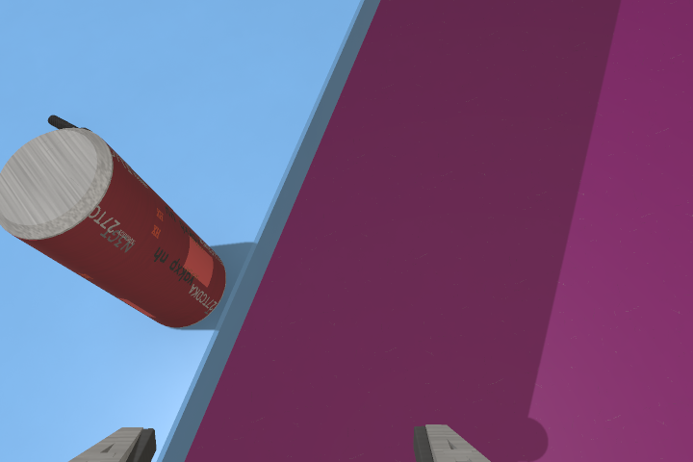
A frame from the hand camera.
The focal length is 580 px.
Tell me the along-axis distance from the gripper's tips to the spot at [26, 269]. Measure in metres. roughly 0.27 m
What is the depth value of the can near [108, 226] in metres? roughly 0.24 m
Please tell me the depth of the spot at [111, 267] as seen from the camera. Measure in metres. roughly 0.26 m
